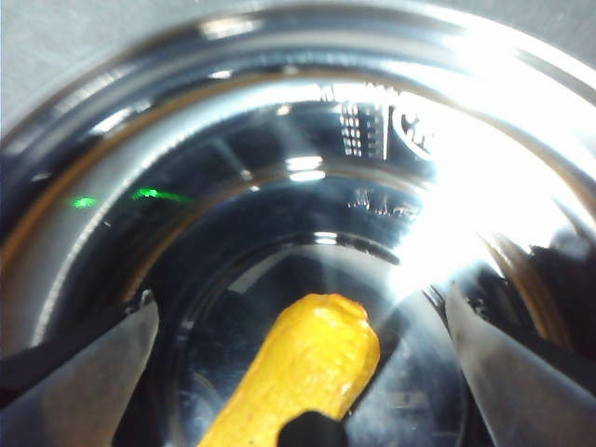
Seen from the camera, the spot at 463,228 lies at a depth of 16cm.
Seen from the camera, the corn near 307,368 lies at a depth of 14cm.
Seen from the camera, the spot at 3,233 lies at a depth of 14cm.
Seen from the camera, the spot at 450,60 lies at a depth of 13cm.
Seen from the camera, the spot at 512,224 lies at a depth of 14cm.
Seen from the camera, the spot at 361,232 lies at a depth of 19cm.
